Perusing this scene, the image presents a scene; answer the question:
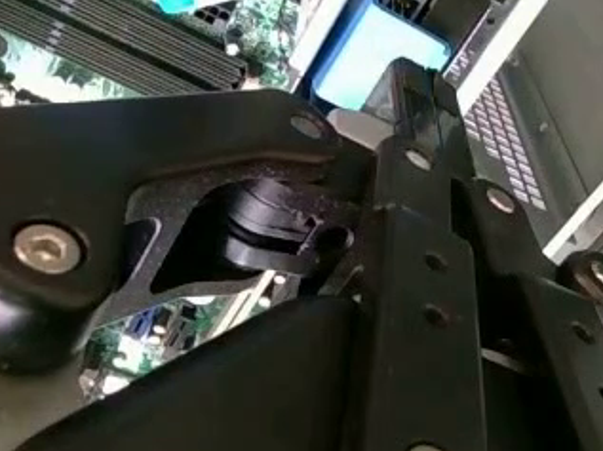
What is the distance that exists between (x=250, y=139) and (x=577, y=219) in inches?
4.26

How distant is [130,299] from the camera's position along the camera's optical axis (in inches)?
4.02

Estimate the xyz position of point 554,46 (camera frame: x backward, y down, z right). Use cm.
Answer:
(-28.4, -7.0, 9.9)

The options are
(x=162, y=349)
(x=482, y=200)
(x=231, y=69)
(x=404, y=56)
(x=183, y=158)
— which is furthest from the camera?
(x=162, y=349)

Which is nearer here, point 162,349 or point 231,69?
point 231,69

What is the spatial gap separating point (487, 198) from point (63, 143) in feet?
0.233

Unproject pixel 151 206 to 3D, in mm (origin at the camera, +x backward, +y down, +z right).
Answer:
(-94, -2, -18)

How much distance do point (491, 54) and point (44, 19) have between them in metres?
0.211

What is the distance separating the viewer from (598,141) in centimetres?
22.9

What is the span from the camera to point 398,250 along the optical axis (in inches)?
3.64

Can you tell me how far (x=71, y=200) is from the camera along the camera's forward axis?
82mm

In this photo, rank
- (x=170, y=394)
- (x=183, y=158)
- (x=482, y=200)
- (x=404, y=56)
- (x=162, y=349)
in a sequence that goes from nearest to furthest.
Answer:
1. (x=170, y=394)
2. (x=183, y=158)
3. (x=482, y=200)
4. (x=404, y=56)
5. (x=162, y=349)

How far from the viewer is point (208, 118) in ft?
0.347

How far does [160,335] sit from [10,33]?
7.07 inches

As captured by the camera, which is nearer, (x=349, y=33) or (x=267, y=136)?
(x=267, y=136)

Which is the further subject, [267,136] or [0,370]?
[267,136]

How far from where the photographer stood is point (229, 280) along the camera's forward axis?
0.370 ft

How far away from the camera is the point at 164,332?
420mm

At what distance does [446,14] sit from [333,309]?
101mm

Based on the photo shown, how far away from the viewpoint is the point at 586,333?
0.096m

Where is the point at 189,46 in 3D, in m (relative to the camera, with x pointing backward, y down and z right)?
(-0.315, -0.075, -0.047)

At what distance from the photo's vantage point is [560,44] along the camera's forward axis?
28.2 cm

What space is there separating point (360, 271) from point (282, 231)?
2.3 cm
